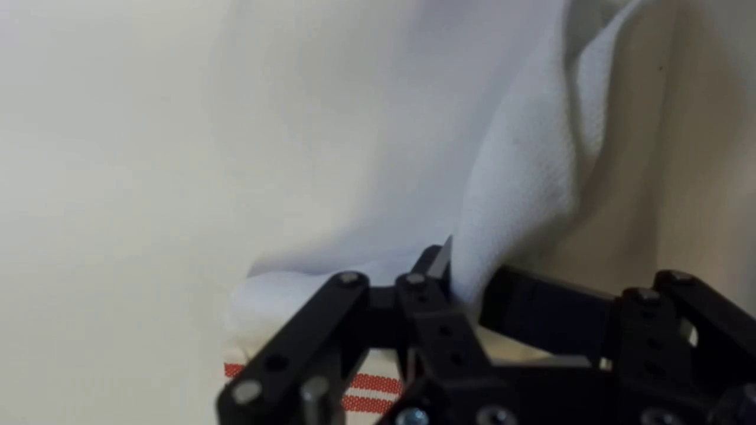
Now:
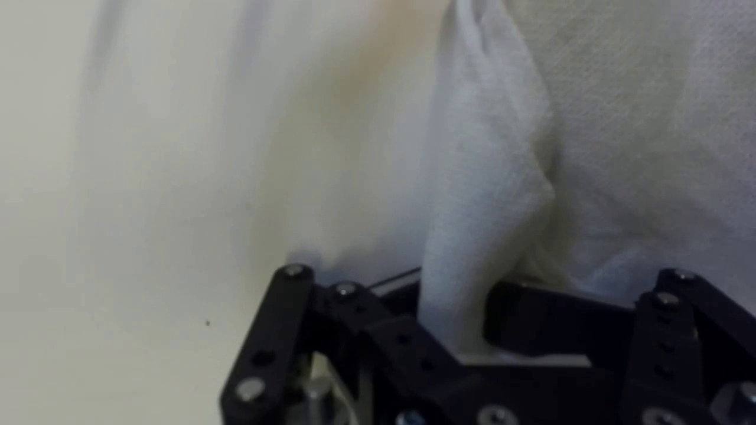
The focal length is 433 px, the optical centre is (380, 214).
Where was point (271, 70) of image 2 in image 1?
[69, 372]
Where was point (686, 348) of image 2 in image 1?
on the gripper
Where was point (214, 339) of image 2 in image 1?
out of view
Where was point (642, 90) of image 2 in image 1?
hidden
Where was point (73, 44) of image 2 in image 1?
out of view
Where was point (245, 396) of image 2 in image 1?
on the gripper
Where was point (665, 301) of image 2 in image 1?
on the gripper
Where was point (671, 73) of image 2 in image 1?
hidden
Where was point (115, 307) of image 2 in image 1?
out of view
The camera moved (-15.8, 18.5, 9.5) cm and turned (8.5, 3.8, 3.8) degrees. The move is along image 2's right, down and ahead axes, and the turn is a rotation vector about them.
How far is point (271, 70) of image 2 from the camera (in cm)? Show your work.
Same point in image 1: (69, 372)
Lens distortion: small
Without the rotation = (69, 372) rotated by (-8.5, -3.8, -3.8) degrees = (12, 486)
Disparity in y = 486 - 70 = 416 px
Pixels from centre = 486 - 214 = 272 px
Depth = (focal length * move down - pixels from centre * move ahead) / disparity = (433 * 18.5 - 272 * 9.5) / 416 = (8010.5 - 2584) / 416 = 5426.5 / 416 = 13.0 cm
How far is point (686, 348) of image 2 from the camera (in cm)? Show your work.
Same point in image 1: it moves with the camera, so can't triangulate
Depth ≈ 9.2 cm
